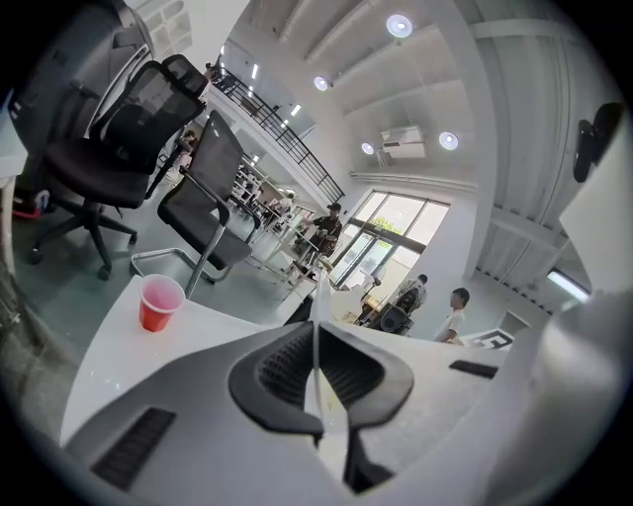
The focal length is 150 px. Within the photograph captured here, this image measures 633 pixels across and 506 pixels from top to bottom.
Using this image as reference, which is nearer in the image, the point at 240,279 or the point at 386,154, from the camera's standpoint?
the point at 240,279

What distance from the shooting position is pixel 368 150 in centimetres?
474.0

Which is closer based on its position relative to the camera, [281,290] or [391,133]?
[281,290]

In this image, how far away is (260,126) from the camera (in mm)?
4126

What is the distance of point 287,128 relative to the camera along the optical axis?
15.060 ft

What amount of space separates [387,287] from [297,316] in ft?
13.460

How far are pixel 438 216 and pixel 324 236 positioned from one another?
149.82 inches

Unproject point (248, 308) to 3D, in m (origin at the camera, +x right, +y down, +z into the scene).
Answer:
(-0.557, 0.503, 1.160)

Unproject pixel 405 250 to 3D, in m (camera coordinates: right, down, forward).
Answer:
(2.644, 0.020, 3.969)

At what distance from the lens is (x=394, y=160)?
470.7cm

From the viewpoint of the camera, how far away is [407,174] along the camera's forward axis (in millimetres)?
4267

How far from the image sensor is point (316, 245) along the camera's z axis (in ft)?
7.567

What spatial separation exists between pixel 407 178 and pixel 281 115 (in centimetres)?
503.2

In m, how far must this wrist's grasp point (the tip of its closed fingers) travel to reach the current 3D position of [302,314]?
0.240

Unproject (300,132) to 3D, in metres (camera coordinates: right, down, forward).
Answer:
(-0.534, -4.425, 4.781)

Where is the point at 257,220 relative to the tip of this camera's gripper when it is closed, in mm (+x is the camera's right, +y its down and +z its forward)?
(-421, -265, 929)

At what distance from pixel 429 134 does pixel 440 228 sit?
2756 mm

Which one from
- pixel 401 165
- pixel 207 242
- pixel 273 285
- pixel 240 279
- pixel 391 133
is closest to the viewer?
pixel 207 242

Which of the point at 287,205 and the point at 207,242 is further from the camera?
the point at 287,205

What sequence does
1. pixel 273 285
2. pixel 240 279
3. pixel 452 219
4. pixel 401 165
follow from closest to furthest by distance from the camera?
pixel 240 279 → pixel 273 285 → pixel 452 219 → pixel 401 165

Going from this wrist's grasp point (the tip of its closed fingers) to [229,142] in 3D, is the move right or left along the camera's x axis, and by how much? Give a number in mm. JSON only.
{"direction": "left", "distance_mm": 532}

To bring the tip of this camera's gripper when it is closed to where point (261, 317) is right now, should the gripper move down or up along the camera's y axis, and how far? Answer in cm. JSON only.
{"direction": "down", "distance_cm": 53.4}

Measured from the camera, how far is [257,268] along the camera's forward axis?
1995 mm

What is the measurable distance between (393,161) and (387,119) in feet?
5.225

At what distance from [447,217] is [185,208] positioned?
496.5 centimetres

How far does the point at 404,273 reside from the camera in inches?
144.67

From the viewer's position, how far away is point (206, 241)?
588mm
